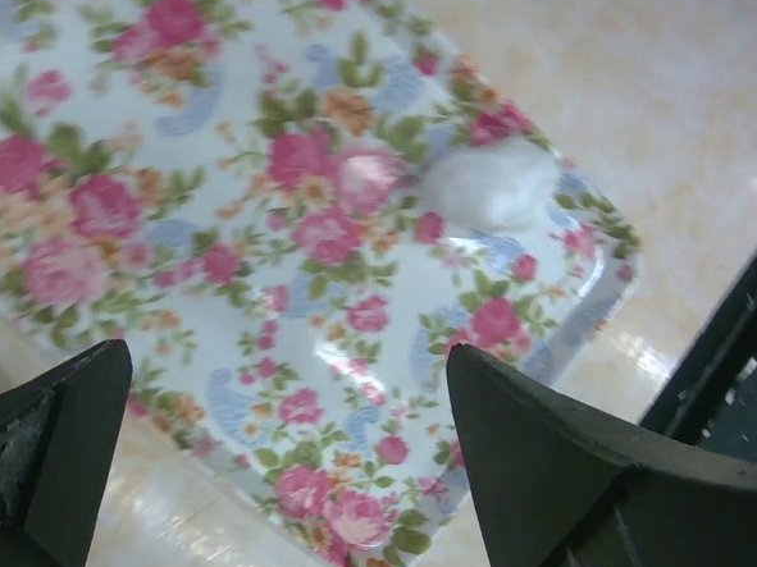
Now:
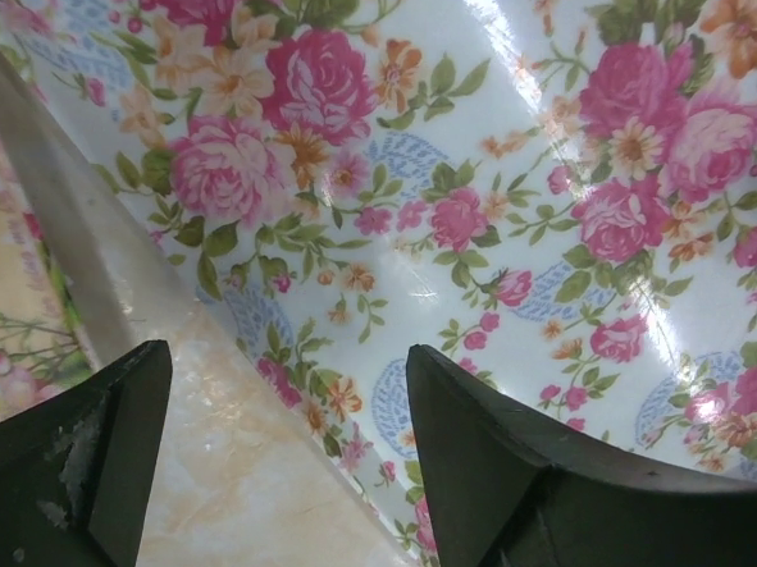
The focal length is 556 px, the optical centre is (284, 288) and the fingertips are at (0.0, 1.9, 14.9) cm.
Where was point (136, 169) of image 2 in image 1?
[0, 283]
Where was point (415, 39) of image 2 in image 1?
[153, 165]
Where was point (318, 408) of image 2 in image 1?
[165, 418]
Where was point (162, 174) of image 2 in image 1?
[19, 283]
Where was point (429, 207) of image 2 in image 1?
[197, 260]
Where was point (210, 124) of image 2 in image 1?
[43, 246]
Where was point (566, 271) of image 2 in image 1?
[307, 278]
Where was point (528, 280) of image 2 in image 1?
[284, 291]
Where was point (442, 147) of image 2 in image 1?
[193, 222]
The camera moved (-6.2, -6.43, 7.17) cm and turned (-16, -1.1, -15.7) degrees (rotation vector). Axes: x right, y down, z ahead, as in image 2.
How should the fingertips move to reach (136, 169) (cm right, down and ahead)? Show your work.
Same point in image 1: (0, 283)
Lens distortion: small
Without the rotation = (0, 283) rotated by (16, 1.1, 15.7) degrees = (30, 45)
Disparity in y = 45 - 169 = -124 px
Pixels from centre = 45 - 288 = -243 px
Depth = (focal length * move down - pixels from centre * move ahead) / disparity = (556 * (-6.43) - (-243) * 7.17) / (-124) = (-3575.08 - (-1742.31)) / (-124) = -1832.77 / (-124) = 14.8 cm
Right of the camera = (x - centre x) * depth / focal length = (136 - 284) * 14.8 / 556 = -3.9 cm
Down from the camera = (y - centre y) * depth / focal length = (169 - 288) * 14.8 / 556 = -3.2 cm
Offset = (right, down, depth) - fingertips = (-3.9, -3.2, 14.8) - (0.0, 1.9, 14.9) = (-3.9, -5.1, -0.1) cm
Is that point where the fingertips would close? no
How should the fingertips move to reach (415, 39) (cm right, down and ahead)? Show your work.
Same point in image 1: (153, 165)
Lens distortion: small
Without the rotation = (153, 165) rotated by (16, 1.1, 15.7) degrees = (215, -46)
Disparity in x = 215 - 415 = -200 px
Pixels from centre = 215 - 284 = -69 px
Depth = (focal length * move right - pixels from centre * move ahead) / disparity = (556 * (-6.2) - (-69) * 7.17) / (-200) = (-3447.2 - (-494.73)) / (-200) = -2952.47 / (-200) = 14.8 cm
Right of the camera = (x - centre x) * depth / focal length = (415 - 284) * 14.8 / 556 = 3.5 cm
Down from the camera = (y - centre y) * depth / focal length = (39 - 288) * 14.8 / 556 = -6.6 cm
Offset = (right, down, depth) - fingertips = (3.5, -6.6, 14.8) - (0.0, 1.9, 14.9) = (3.5, -8.5, -0.1) cm
Is that point where the fingertips would close? no
